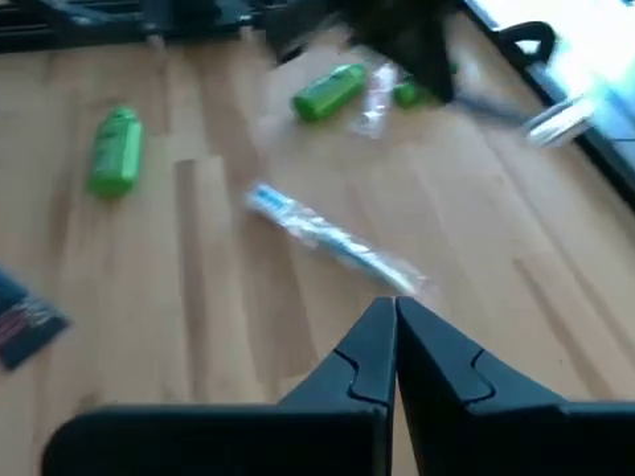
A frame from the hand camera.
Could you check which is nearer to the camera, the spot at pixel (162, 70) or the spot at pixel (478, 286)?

The spot at pixel (478, 286).

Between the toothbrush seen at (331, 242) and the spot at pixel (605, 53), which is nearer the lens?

The toothbrush seen at (331, 242).

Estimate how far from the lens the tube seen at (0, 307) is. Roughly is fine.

318 millimeters.

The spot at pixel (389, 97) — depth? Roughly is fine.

474 millimeters.

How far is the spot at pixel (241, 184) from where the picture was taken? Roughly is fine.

403 millimeters.

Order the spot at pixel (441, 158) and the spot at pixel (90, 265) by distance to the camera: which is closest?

The spot at pixel (90, 265).

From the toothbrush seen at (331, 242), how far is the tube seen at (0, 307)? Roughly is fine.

240 millimeters.

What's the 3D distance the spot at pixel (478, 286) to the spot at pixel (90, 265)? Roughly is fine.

310 millimeters.

